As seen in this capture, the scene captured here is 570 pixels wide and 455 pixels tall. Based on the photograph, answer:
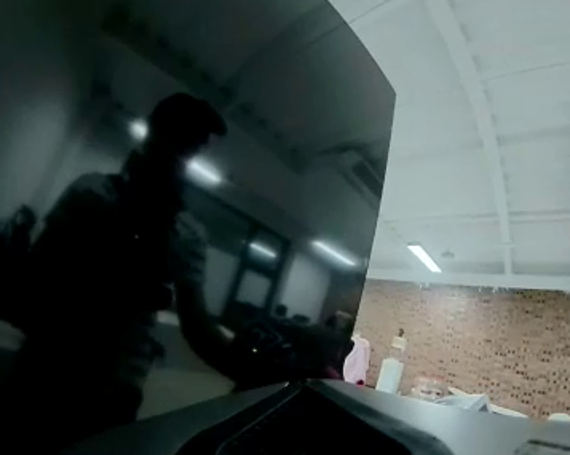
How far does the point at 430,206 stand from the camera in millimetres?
2661

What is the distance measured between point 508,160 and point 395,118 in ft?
3.486

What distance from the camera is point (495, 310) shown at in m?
2.901

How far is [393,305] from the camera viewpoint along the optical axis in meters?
4.114

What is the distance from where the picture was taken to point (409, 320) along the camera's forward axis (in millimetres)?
3789

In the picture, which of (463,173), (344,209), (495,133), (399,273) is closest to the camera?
(344,209)

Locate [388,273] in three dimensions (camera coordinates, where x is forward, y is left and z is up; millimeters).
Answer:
(4415, -2032, -890)

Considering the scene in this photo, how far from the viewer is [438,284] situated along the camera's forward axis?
375.6 centimetres

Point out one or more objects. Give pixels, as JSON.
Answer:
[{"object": "screen", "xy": [21, 160]}]

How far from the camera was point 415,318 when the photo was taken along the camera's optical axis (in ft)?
12.217

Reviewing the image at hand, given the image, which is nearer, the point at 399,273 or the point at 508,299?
the point at 508,299

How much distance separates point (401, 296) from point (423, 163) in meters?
2.905

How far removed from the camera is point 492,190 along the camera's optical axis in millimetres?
1982

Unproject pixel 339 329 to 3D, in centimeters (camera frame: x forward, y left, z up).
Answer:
(29.4, -7.1, -13.4)

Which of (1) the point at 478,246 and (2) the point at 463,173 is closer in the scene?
(2) the point at 463,173

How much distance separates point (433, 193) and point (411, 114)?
1135 mm

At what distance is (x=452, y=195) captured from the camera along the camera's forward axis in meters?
2.319

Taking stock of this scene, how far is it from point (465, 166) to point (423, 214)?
41.26 inches
